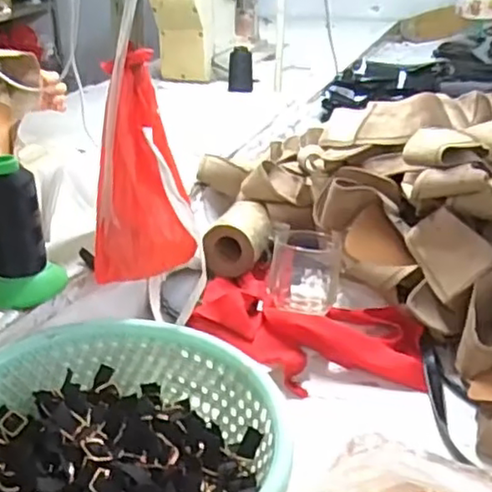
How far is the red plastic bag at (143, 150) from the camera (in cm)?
65.9
